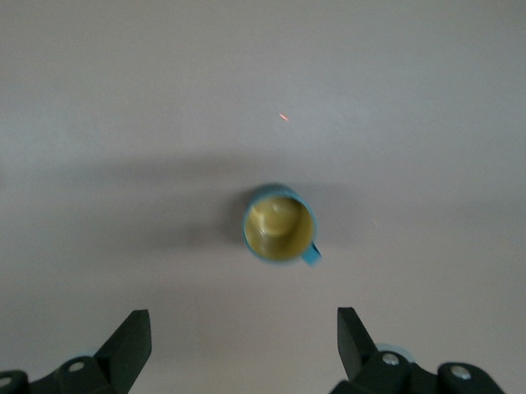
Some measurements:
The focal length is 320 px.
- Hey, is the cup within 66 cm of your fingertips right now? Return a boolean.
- true
